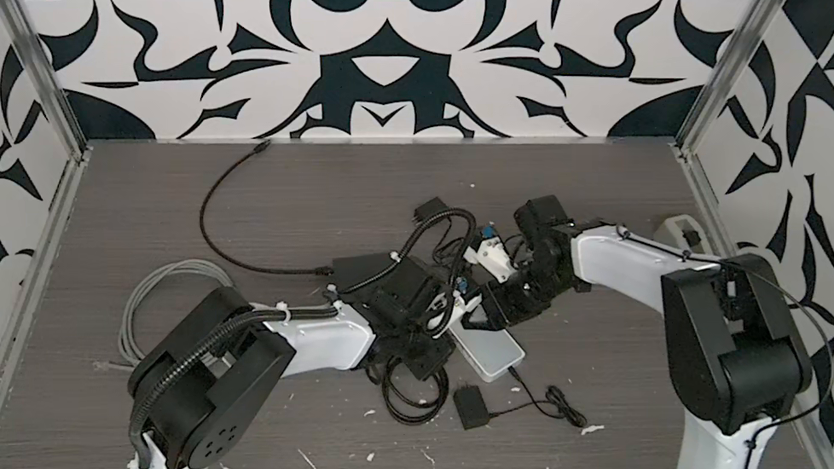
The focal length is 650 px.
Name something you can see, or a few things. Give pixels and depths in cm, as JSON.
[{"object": "grey coiled ethernet cable", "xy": [142, 286], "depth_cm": 101.6}]
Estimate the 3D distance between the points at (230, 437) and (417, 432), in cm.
40.7
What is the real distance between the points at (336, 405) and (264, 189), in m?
0.44
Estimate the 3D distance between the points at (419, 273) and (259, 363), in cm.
30.9
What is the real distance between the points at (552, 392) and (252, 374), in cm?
54.8
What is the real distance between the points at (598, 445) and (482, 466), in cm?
16.6
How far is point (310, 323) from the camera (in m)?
0.61
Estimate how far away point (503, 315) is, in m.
0.88
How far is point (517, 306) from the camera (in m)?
0.88
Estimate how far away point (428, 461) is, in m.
0.86
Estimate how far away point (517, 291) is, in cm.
87.6
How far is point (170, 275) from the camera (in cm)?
103.2
